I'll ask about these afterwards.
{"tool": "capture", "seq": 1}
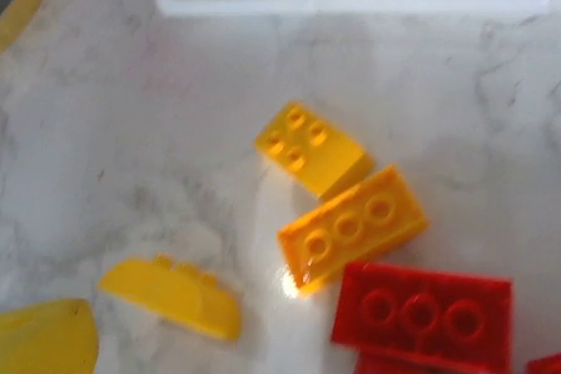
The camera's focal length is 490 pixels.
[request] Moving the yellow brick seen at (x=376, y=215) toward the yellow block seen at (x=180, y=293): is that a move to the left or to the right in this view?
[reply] left
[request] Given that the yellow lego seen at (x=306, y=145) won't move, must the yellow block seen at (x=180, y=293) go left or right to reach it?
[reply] right
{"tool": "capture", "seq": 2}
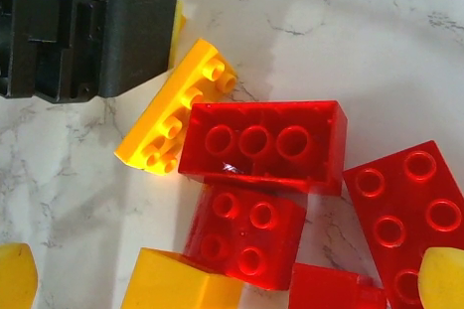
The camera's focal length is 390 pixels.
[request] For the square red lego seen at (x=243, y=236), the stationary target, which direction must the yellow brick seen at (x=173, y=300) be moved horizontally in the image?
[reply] right
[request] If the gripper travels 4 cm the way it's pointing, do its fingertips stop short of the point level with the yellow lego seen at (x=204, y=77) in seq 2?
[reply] yep
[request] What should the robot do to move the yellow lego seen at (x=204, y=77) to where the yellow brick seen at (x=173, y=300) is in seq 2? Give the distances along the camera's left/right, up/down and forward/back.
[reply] 0.8 cm left / 8.0 cm down / 4.3 cm back
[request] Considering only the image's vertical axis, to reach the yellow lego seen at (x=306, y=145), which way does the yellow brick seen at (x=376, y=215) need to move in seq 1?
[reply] up
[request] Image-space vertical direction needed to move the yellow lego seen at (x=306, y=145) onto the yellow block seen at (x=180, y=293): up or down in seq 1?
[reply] down
